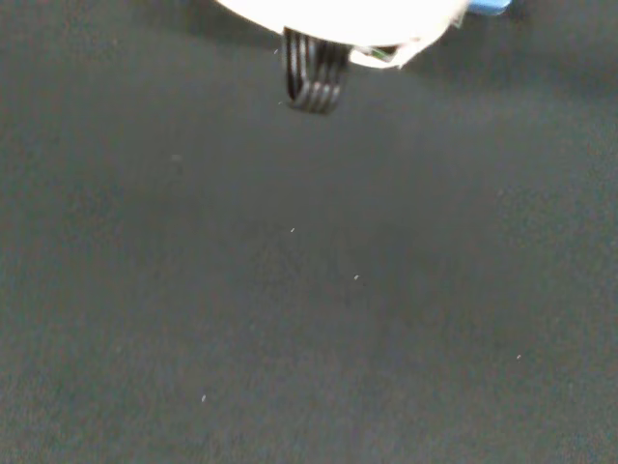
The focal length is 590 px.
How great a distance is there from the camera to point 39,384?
0.863ft

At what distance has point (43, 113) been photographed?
287 mm

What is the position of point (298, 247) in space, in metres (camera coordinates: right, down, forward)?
(-0.006, 0.007, 0.272)

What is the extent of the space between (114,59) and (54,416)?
169 millimetres

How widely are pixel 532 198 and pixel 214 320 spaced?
6.13 inches

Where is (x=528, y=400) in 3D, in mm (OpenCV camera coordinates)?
(93, 72, 257)

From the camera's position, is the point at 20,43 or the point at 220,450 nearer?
the point at 220,450

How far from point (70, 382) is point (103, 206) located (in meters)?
0.080

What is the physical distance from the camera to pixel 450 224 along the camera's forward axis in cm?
27.2

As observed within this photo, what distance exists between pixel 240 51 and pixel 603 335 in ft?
0.697

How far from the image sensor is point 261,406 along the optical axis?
0.848 feet

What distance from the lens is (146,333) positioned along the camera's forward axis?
0.873ft

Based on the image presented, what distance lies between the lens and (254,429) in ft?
0.843

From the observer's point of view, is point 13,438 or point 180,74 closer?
point 13,438

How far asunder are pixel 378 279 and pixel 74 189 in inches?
5.83

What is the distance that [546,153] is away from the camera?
0.909 ft

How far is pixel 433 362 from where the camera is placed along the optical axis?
26.0 centimetres

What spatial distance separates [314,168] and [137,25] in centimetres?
11.4

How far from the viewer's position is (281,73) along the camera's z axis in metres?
0.287

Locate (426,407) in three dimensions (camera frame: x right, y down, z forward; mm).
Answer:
(50, 76, 257)
